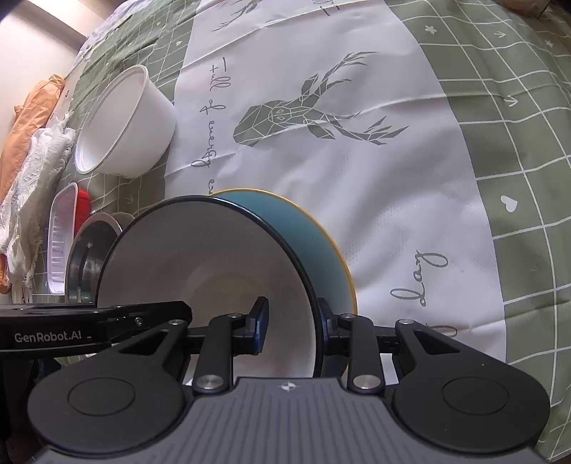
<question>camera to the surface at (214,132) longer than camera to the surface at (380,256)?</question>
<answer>Yes.</answer>
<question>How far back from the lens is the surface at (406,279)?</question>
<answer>173 mm from the camera.</answer>
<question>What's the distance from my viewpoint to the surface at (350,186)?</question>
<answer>It's roughly 201 mm from the lens.</answer>
